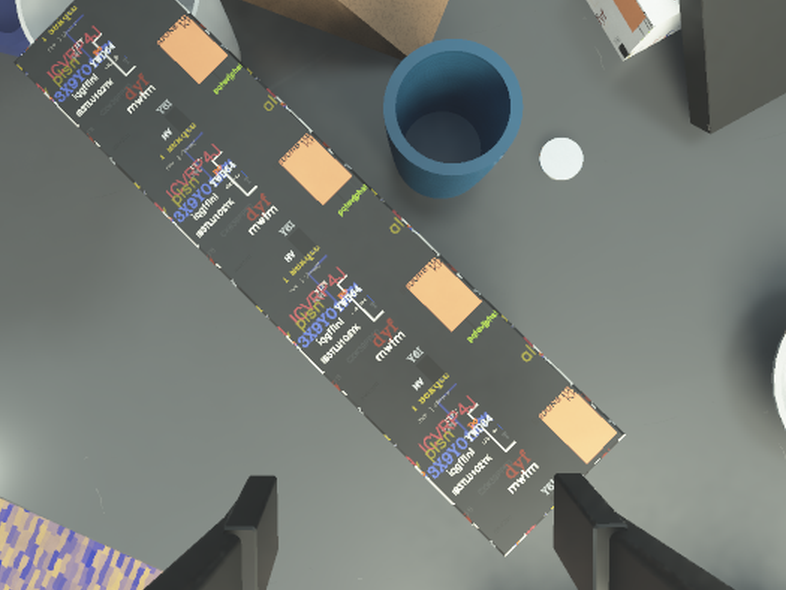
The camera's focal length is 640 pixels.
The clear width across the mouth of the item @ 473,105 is 5 centimeters.
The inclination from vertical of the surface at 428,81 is 2 deg.
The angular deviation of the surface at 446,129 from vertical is 90 deg.
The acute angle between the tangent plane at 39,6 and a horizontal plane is 89 deg.
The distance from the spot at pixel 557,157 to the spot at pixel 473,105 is 6 centimeters.
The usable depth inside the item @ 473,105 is 7 centimeters.
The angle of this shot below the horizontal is 89 deg.
